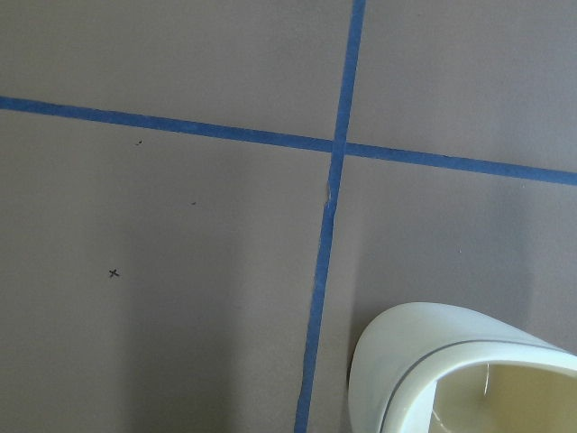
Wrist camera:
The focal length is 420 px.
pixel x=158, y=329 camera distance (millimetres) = 340
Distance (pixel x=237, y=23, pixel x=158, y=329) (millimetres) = 256
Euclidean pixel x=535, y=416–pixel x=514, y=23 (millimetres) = 306
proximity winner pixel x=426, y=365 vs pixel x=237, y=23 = pixel x=426, y=365
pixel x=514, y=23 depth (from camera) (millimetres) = 340
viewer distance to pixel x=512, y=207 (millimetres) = 343
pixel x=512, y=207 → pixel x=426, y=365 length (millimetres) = 189
